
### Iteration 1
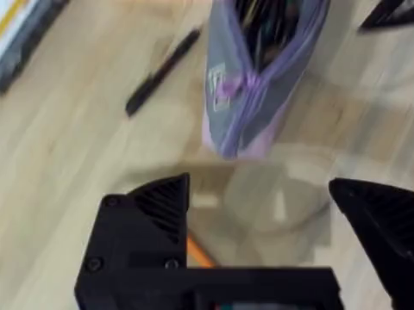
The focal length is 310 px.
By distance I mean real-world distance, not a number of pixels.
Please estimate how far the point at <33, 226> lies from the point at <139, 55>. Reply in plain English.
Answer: The segment joining the point at <33, 226> and the point at <139, 55> has a length of 22.5 cm.
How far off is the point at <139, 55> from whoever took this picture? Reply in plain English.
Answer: Along the camera's viewing axis, the point at <139, 55> is 36.4 cm out.
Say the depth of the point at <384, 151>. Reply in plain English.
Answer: The depth at the point at <384, 151> is 35.2 cm.

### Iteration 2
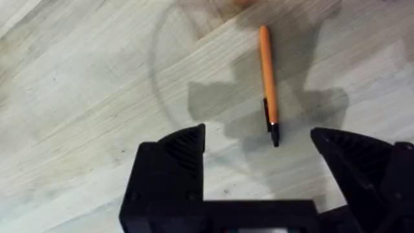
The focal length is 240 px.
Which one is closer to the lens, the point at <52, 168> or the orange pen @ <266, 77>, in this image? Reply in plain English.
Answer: Between the point at <52, 168> and the orange pen @ <266, 77>, the one that comes first in depth is the orange pen @ <266, 77>.
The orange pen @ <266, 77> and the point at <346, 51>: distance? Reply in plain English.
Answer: The actual distance between the orange pen @ <266, 77> and the point at <346, 51> is close to 9.0 cm.
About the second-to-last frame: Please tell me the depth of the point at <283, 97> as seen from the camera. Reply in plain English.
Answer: Judging by eye, the point at <283, 97> is 31.4 cm from the camera.
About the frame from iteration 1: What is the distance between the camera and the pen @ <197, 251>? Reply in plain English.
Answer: The distance between the lens and the pen @ <197, 251> is 32.6 cm.
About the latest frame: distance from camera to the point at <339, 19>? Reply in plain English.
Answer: The point at <339, 19> appears at a camera distance of 25.1 cm.
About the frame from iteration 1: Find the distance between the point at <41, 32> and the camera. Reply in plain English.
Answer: The estimated depth of the point at <41, 32> from the camera is 35.9 cm.
